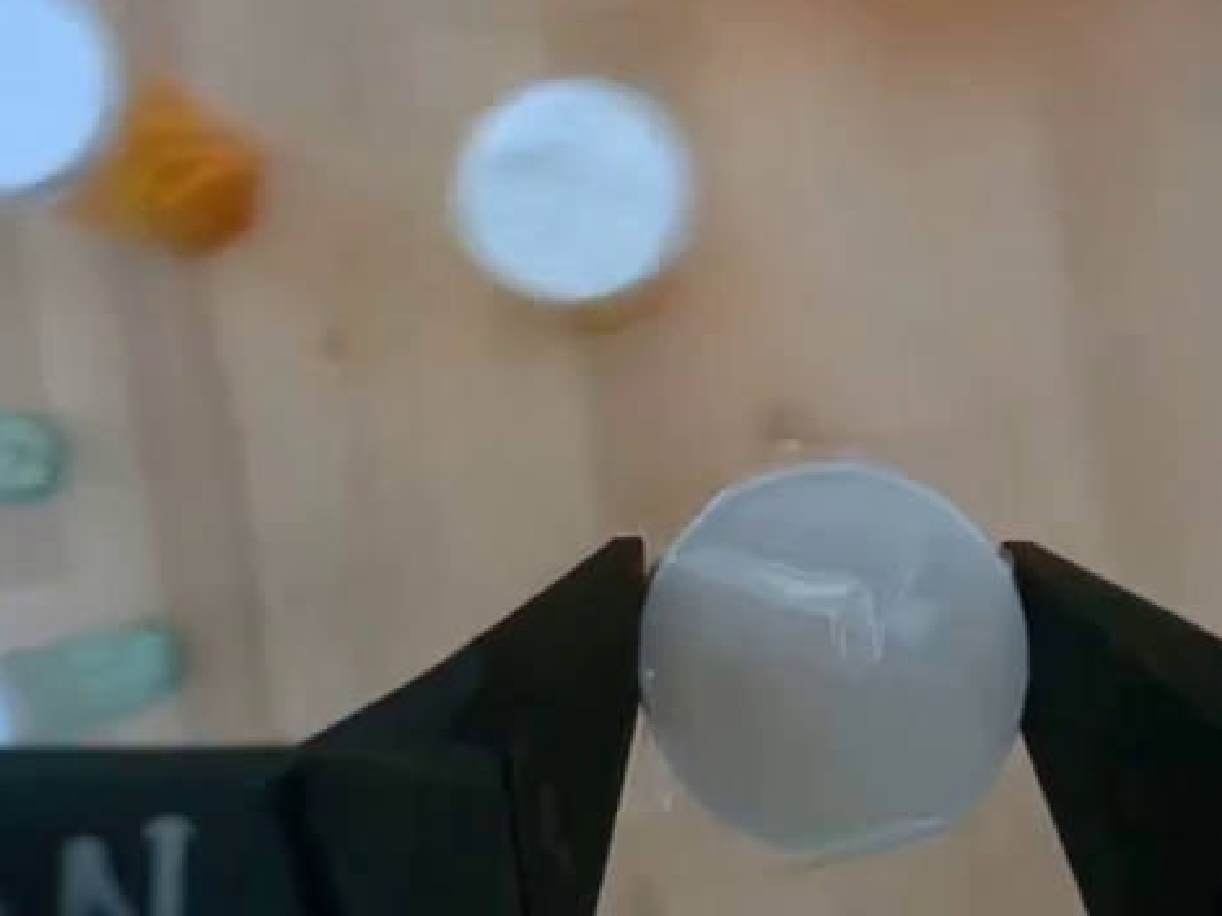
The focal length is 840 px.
1. is the white-capped bottle located at (834,655) thinner than 10 cm across
Return a boolean.
True
2. How far away from the viewer does the white-capped bottle located at (834,655) sit?
Roughly 9.2 cm
